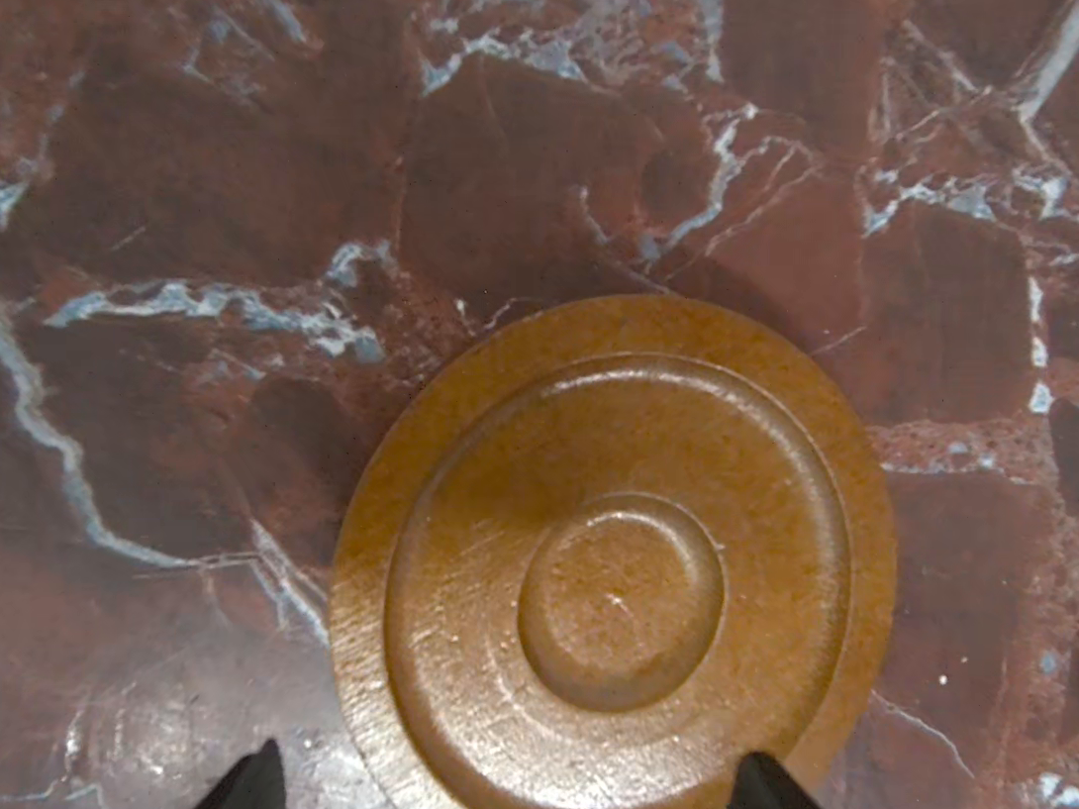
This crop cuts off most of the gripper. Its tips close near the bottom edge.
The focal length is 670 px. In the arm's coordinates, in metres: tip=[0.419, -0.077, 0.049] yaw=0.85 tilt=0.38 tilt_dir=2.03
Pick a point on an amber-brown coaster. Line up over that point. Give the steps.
Amber-brown coaster: at (607, 593)
Where the gripper would land: (474, 685)
Error right in the picture ≈ 0.026 m
Error up in the picture ≈ 0.015 m
Picture right, in the arm's axes = (cos(yaw), sin(yaw)) = (cos(0.85), sin(0.85)) = (0.660, 0.751)
Picture up, in the arm's axes = (-sin(yaw), cos(yaw)) = (-0.751, 0.660)
Move = error right × picture right + error up × picture up = 0.026 × (0.660, 0.751) + 0.015 × (-0.751, 0.660) = (0.006, 0.029) m
Target = tip + move = (0.419, -0.077) + (0.006, 0.029) = (0.425, -0.048) m
Length of the move = √(0.006² + 0.029²) = 0.030 m
Lined up to begin with (within 0.02 m)? 0.030 ≥ 0.02, so no
